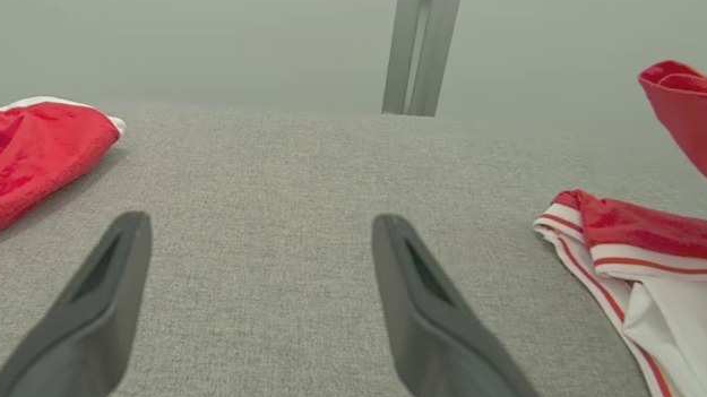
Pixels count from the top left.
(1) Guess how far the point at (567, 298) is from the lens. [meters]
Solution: 0.309 m
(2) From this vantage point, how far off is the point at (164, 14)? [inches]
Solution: 29.4 in
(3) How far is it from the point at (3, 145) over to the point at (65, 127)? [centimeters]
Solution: 4.7 cm
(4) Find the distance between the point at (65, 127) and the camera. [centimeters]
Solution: 35.5 cm
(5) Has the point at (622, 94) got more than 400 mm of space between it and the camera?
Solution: yep
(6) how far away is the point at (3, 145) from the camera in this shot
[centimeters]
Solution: 35.1 cm
